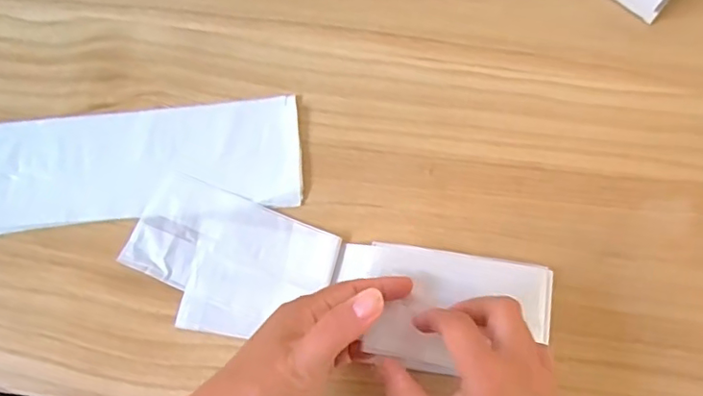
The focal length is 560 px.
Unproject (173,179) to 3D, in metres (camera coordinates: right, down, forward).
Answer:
(-0.132, -0.014, 0.430)

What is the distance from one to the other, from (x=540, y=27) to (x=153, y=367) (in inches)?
15.23

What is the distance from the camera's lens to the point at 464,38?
45.0 cm

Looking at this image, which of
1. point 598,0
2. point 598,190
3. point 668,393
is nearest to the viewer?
point 668,393

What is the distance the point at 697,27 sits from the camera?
1.440ft

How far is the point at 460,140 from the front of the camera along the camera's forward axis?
0.426m

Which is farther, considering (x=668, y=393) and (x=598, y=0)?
(x=598, y=0)

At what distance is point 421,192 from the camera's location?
41.6cm

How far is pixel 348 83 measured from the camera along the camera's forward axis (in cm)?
44.8

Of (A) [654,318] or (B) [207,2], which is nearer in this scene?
(A) [654,318]

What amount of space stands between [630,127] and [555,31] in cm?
10.0

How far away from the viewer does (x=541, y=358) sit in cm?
33.1

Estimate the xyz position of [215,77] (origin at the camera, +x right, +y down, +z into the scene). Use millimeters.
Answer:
(-107, -96, 454)

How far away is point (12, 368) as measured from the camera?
1.345 ft

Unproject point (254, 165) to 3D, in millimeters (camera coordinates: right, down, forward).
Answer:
(-72, -24, 428)

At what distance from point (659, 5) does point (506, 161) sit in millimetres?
173

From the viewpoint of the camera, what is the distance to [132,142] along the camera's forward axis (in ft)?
1.442

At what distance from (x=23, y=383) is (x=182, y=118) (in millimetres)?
211

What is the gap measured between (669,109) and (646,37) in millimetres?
66

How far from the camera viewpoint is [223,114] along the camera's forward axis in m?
0.441

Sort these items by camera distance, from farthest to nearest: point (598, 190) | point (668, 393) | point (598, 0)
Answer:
point (598, 0), point (598, 190), point (668, 393)

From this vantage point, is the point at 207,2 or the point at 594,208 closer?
the point at 594,208

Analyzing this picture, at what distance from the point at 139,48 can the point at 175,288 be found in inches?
7.83
